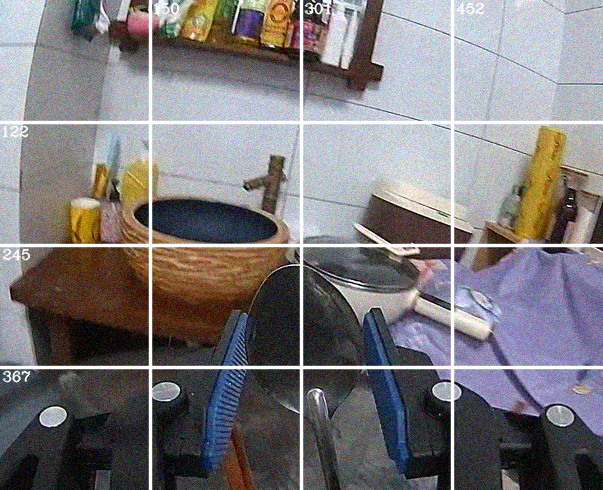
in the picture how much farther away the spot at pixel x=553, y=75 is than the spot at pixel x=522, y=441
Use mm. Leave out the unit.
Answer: 1020
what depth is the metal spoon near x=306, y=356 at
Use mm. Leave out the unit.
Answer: 125
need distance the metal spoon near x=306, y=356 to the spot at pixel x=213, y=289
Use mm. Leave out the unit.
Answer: 636
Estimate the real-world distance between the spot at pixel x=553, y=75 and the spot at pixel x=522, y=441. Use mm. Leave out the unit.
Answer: 1484
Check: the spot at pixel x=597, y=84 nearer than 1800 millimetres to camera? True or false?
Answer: True.
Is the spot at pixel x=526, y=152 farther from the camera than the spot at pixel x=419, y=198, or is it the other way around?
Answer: spot at pixel x=526, y=152
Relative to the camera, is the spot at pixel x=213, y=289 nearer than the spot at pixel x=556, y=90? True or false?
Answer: True.
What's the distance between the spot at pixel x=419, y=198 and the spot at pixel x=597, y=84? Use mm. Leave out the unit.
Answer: 770
